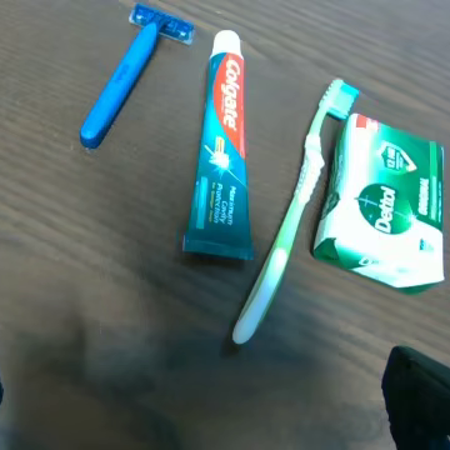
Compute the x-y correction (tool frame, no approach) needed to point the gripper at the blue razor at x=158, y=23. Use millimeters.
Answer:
14 millimeters left; 75 millimeters up.
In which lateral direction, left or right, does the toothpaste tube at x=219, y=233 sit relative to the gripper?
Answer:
Right.
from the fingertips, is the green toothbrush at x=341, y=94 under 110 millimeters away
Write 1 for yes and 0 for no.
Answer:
0
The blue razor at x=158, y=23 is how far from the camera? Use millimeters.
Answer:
256 millimeters.
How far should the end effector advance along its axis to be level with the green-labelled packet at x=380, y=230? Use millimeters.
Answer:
97 millimeters.
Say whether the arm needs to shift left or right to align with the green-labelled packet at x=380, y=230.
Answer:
Right.
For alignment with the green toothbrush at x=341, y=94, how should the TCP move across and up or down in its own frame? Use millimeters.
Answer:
101 millimeters right; 35 millimeters up.
